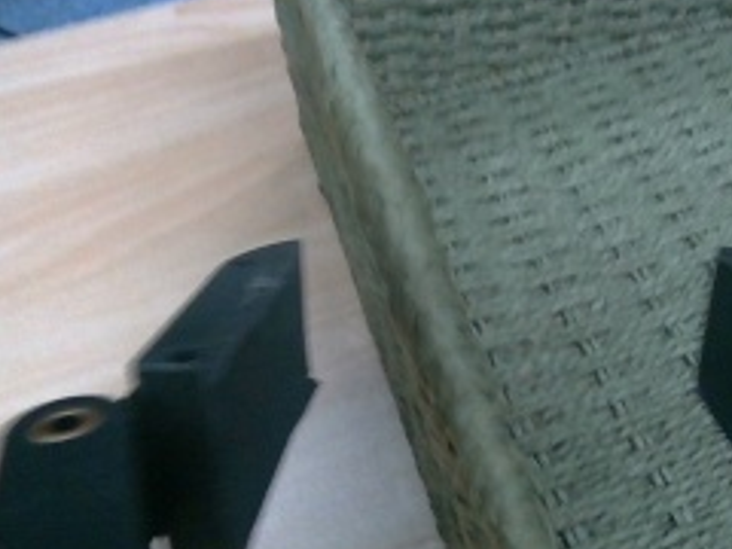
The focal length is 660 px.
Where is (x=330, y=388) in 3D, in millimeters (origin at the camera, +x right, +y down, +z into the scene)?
(-10, 34, 199)

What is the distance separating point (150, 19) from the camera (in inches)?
12.09

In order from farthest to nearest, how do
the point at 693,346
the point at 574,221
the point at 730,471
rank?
the point at 574,221 > the point at 693,346 > the point at 730,471

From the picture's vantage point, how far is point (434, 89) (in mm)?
254

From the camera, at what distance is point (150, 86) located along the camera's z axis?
0.927ft

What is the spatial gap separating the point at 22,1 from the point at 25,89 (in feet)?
4.27

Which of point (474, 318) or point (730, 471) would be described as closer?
point (730, 471)

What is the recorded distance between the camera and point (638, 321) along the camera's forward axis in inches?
7.75

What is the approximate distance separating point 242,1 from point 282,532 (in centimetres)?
23.4

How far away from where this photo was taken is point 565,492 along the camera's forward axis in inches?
6.81

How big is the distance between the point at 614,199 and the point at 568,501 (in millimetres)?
106

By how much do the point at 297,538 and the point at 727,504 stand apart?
0.12 meters

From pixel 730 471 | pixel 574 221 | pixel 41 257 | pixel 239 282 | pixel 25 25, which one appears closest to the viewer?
pixel 239 282

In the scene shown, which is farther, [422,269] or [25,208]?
[25,208]

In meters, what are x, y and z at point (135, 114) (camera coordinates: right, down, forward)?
(-0.090, -0.064, 0.274)

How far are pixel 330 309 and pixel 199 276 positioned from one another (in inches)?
1.82

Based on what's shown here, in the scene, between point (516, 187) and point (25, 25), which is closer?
point (516, 187)

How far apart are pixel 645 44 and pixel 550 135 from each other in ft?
0.22

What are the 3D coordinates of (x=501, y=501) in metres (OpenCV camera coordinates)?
(0.015, 0.025, 0.071)

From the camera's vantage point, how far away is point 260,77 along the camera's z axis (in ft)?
0.91

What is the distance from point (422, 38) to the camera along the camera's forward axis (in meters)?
0.23

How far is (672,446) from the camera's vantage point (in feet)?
0.58

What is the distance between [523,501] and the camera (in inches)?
2.80
